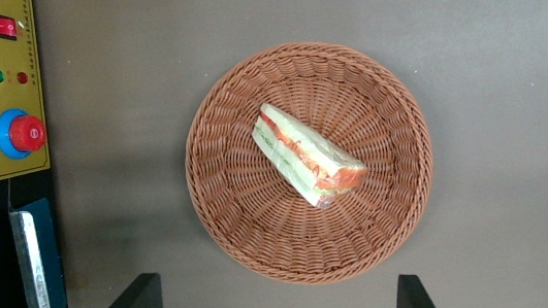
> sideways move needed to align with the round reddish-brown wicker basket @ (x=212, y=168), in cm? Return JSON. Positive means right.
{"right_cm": -11.3}
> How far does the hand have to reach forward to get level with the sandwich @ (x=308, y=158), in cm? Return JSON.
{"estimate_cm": 26.1}
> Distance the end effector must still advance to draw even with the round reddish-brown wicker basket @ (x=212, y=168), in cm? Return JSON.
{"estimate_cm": 34.5}
